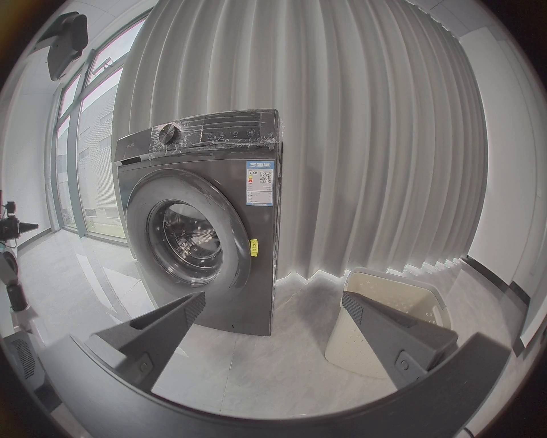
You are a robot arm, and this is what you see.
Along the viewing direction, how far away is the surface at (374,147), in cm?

68.4

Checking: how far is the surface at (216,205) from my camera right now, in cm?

36.9

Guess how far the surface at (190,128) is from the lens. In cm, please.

31.5

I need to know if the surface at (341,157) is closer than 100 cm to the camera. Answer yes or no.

yes

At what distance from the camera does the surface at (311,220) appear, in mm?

831

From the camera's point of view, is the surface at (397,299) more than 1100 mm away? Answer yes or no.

no

